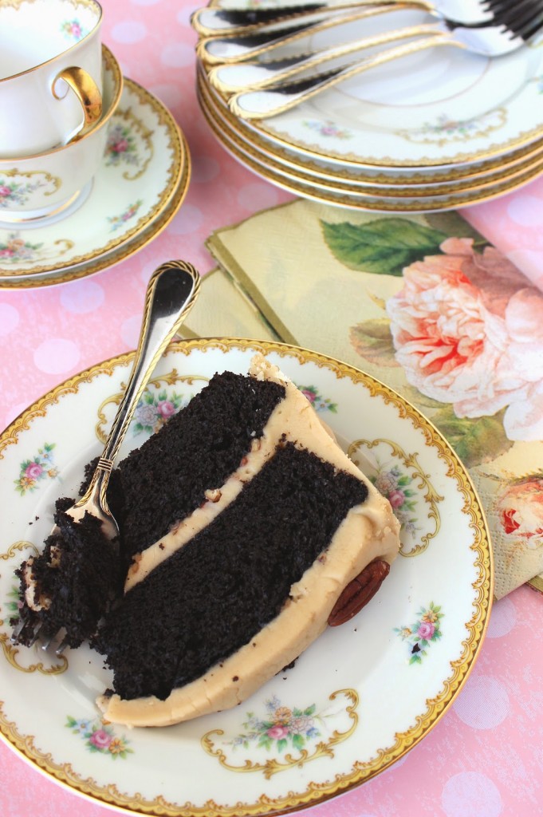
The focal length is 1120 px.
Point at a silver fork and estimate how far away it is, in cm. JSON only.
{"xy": [151, 345], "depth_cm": 40.5}
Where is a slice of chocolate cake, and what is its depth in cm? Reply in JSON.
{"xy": [234, 547], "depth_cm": 36.6}
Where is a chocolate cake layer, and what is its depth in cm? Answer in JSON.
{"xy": [228, 575], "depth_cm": 36.0}
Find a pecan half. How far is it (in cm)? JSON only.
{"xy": [359, 592], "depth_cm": 36.0}
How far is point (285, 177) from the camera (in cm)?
45.9
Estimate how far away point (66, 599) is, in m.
0.348
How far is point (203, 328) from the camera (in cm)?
44.1
